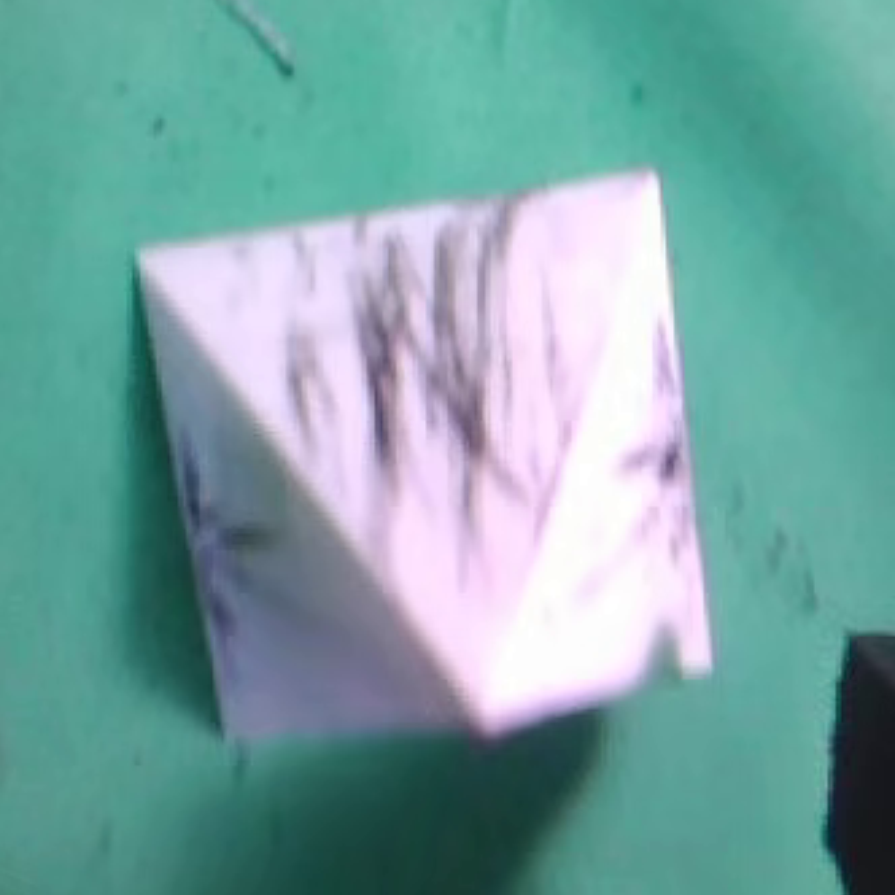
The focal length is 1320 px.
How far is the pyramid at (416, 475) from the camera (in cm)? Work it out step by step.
Actual span: about 5.8 cm
Opposite edges: (185, 512), (685, 434)
Span in pixels = sqrt((685 - 185)^2 + (512 - 434)^2) = 506 px
Distance = focal length * actual span / span in pixels = 1320 * 5.8 / 506 = 15.1 cm
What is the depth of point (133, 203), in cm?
15.7
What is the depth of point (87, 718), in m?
0.17
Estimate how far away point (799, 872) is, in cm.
17.2
